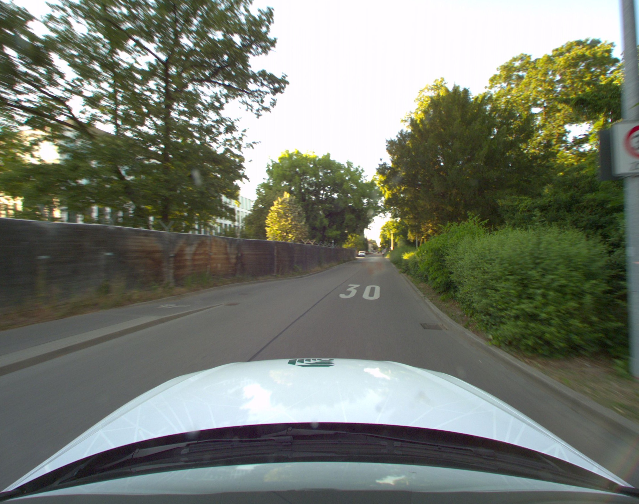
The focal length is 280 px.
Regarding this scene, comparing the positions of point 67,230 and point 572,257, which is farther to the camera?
point 67,230

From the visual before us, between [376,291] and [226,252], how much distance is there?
756 cm

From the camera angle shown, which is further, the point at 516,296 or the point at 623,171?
the point at 516,296

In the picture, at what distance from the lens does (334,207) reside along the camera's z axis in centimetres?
4193

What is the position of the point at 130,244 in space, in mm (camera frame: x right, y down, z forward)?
(-6076, -249, 8704)

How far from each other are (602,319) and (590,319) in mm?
402

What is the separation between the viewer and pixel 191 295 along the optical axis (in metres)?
10.6

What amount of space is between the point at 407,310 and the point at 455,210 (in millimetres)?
9746

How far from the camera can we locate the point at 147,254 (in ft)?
30.6

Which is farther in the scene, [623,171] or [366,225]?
[366,225]

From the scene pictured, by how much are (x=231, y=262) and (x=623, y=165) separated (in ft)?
44.7

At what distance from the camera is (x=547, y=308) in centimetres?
398

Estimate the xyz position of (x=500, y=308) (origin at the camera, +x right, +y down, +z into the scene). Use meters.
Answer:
(2.99, 0.93, 4.80)

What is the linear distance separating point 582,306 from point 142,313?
865cm

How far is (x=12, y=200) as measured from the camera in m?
8.58

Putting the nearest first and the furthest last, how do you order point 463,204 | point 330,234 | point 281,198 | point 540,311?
point 540,311 < point 463,204 < point 281,198 < point 330,234

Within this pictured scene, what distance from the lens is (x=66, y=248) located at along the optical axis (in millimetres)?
6934

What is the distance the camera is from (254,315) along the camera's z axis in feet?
22.8

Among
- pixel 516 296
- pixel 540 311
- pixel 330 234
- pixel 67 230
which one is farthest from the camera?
pixel 330 234

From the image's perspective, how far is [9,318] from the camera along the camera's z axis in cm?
566

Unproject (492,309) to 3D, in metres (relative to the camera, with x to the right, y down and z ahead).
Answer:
(2.77, 0.91, 4.65)

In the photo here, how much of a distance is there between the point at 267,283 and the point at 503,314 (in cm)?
1163

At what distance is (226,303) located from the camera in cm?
903
